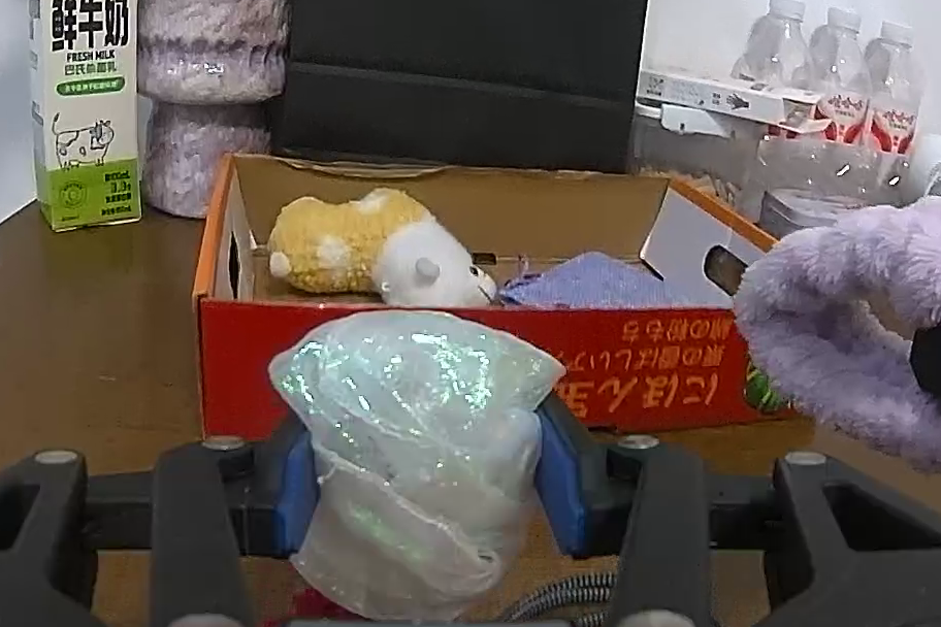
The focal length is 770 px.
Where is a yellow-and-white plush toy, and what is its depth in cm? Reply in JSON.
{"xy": [382, 242], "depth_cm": 45.1}
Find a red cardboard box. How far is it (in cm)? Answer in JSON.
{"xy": [674, 368], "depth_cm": 34.0}
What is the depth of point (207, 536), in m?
0.08
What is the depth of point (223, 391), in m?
0.30
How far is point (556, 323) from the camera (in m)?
0.32
